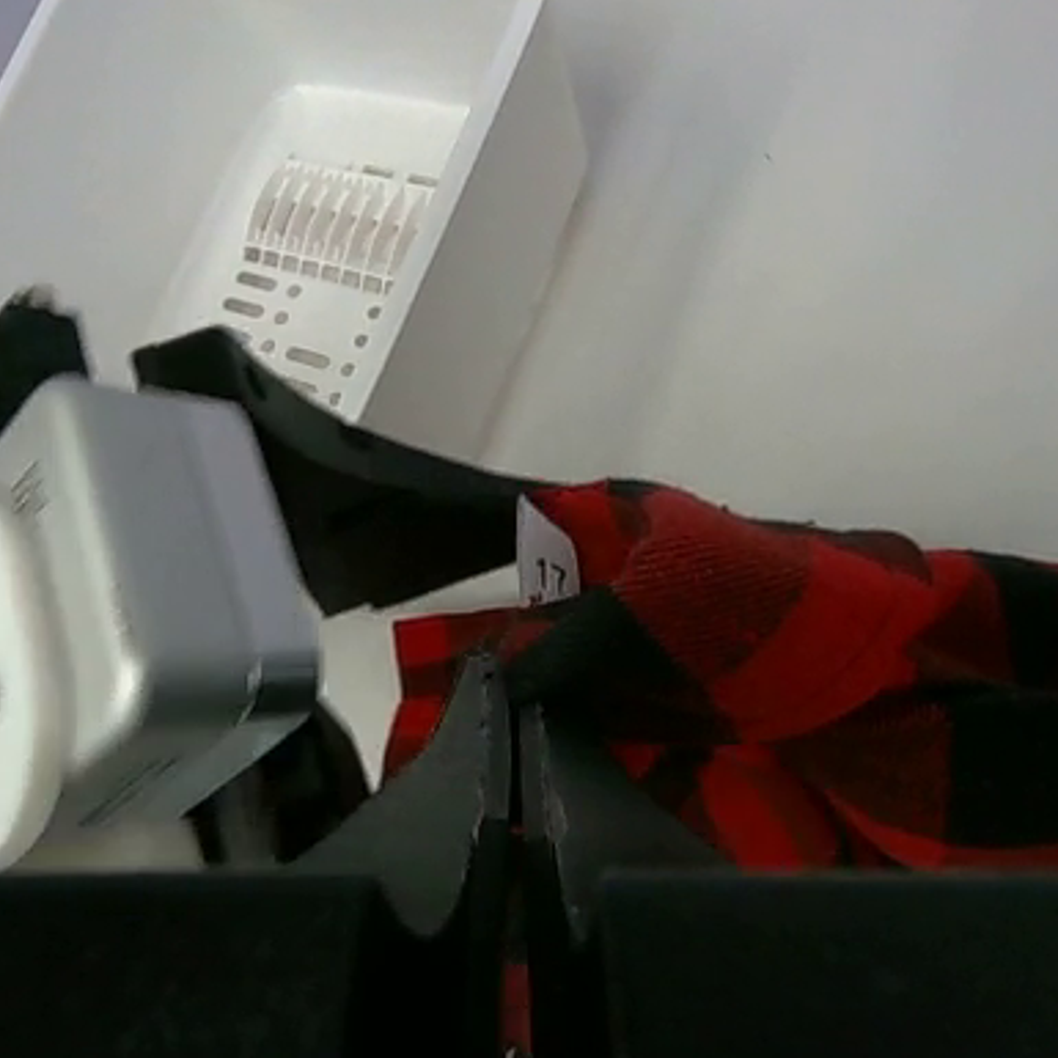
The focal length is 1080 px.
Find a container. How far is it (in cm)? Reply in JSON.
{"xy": [281, 119], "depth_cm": 66.8}
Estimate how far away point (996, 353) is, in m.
0.520
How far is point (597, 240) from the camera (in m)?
0.604
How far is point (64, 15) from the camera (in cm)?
55.0
